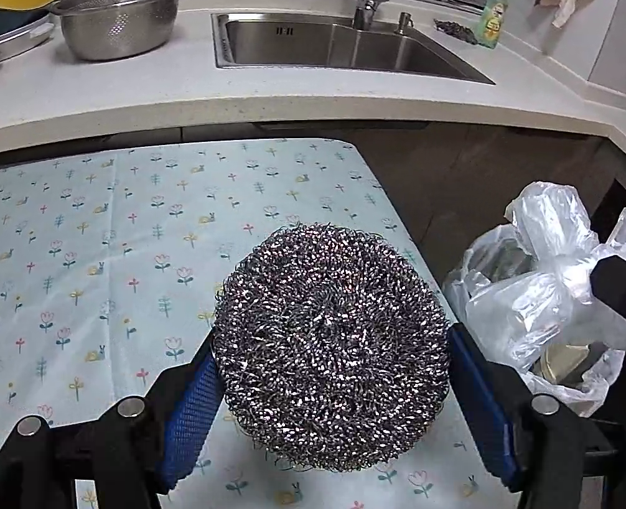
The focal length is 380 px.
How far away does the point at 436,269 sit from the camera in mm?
986

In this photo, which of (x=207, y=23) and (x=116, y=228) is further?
(x=207, y=23)

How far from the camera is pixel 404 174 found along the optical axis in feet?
2.279

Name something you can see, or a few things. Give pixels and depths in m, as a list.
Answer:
- round steel scourer [331, 347]: 0.096 m
- flowered tablecloth [42, 260]: 0.344 m

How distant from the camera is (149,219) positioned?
403 millimetres

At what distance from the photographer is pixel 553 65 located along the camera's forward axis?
2.872 ft

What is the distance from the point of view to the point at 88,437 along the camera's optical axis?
2.71 inches

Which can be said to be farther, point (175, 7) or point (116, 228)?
point (175, 7)

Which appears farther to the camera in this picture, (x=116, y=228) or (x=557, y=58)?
(x=557, y=58)

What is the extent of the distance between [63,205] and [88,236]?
80mm

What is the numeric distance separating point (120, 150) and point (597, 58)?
1148mm

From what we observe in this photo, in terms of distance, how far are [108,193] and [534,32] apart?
4.080 feet

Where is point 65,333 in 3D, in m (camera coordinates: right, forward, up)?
(-0.229, 0.295, -0.076)

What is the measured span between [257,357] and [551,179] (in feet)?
3.311

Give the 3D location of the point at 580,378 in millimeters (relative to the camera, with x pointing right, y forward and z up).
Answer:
(305, 348, -151)

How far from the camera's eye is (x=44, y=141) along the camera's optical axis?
432 millimetres

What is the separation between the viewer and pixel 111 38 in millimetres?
518

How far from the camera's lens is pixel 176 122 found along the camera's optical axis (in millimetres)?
485
